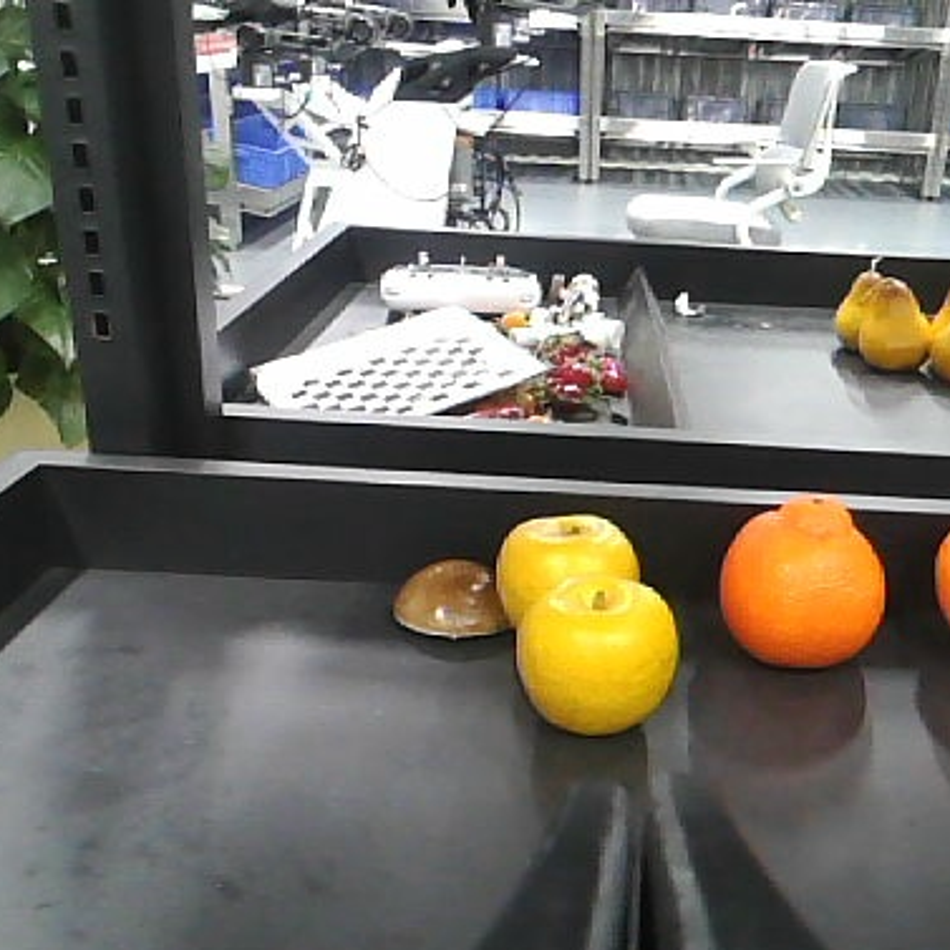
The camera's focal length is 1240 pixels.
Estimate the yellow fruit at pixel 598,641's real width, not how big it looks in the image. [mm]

82 millimetres

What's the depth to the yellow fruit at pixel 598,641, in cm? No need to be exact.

62 centimetres

